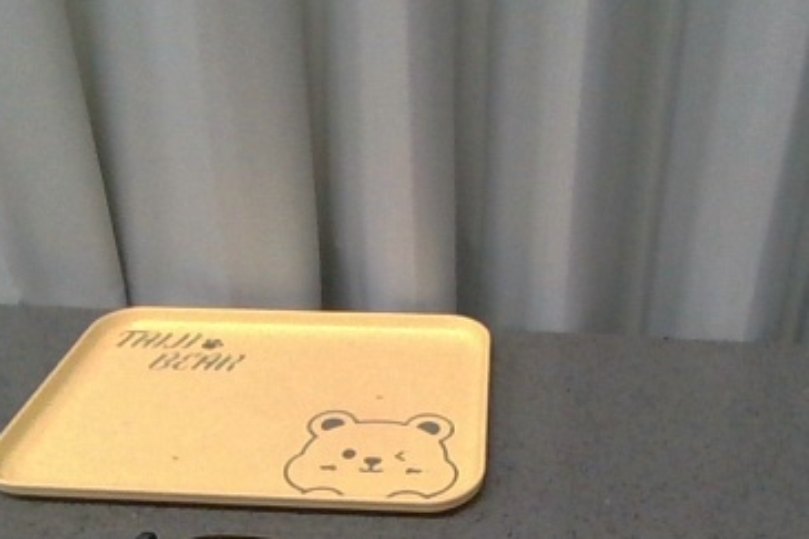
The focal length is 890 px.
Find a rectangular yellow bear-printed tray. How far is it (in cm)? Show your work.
Location: (182, 404)
Endpoints: (29, 400), (486, 415)
Apparent size = sqrt((486 - 29)^2 + (415 - 400)^2) = 457 px
True size ≈ 31.4 cm
Depth = focal length * true size / apparent size = 890 * 31.4 / 457 = 61.2 cm
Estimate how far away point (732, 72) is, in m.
0.618
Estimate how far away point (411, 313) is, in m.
0.712
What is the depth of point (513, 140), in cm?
67.3
